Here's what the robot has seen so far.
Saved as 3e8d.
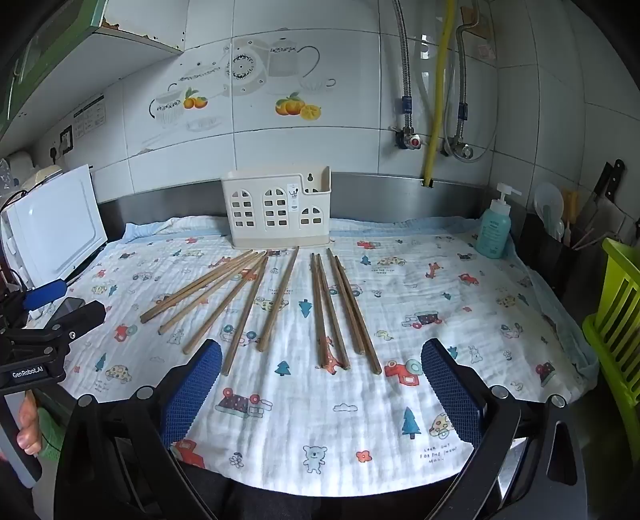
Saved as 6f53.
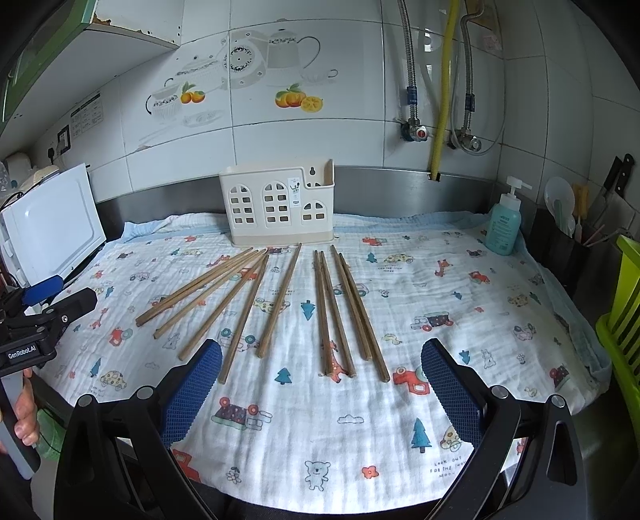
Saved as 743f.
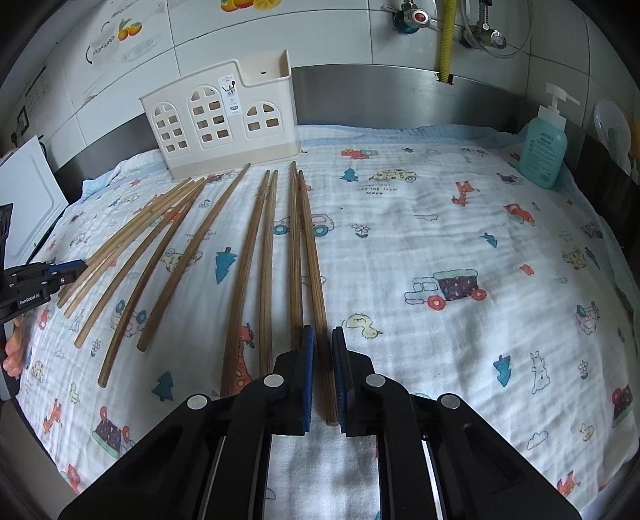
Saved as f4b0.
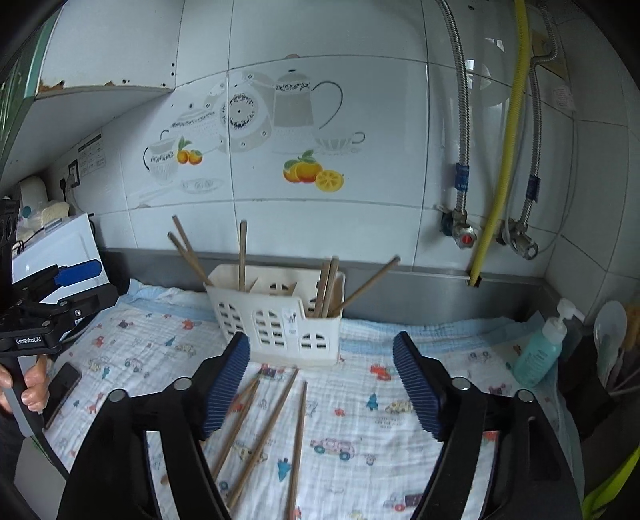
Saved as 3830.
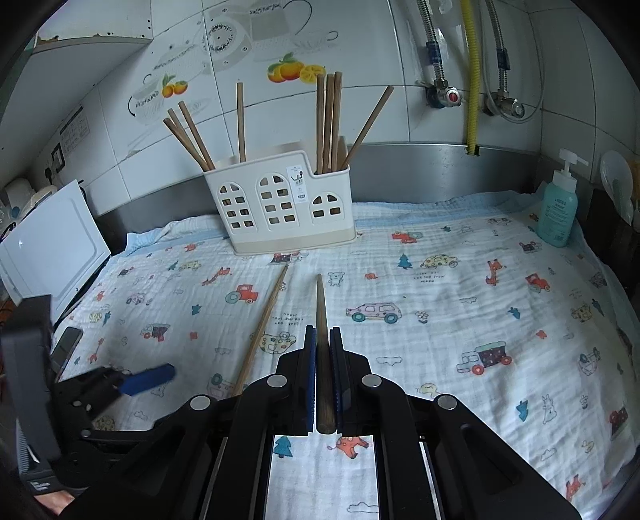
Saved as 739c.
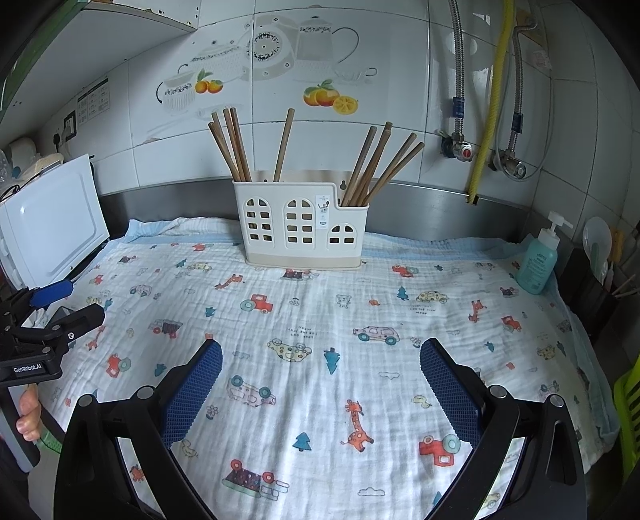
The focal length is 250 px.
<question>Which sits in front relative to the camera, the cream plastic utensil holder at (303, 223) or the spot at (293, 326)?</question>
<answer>the spot at (293, 326)</answer>
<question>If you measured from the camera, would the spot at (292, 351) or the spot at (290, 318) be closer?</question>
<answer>the spot at (292, 351)</answer>
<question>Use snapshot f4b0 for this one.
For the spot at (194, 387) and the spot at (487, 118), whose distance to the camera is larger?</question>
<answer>the spot at (487, 118)</answer>
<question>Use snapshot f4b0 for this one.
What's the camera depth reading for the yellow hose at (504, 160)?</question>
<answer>10.3 inches</answer>
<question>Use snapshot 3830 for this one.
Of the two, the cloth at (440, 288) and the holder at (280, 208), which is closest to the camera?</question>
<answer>the cloth</answer>
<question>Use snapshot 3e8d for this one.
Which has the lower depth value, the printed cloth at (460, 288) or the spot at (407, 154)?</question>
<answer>the printed cloth at (460, 288)</answer>
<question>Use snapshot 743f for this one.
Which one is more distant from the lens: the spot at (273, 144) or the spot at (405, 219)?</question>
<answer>the spot at (273, 144)</answer>
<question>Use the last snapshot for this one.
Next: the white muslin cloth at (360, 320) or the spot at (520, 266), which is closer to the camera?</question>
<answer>the white muslin cloth at (360, 320)</answer>
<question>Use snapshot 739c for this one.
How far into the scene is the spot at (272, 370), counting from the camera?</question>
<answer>9.5 inches</answer>
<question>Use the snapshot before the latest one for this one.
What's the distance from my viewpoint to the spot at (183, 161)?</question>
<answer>16.6 inches</answer>
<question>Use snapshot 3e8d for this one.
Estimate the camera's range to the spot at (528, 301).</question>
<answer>12.3 inches</answer>
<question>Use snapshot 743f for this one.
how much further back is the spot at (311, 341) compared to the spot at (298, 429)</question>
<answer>1.7 inches</answer>
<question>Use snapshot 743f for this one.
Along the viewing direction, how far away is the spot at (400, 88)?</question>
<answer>11.6 inches</answer>
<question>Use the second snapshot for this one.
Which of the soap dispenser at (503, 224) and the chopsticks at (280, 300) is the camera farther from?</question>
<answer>the soap dispenser</answer>
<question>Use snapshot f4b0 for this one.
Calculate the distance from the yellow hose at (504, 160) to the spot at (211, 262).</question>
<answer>21.7 inches</answer>
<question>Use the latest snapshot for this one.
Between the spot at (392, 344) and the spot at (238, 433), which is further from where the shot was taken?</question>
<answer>the spot at (392, 344)</answer>
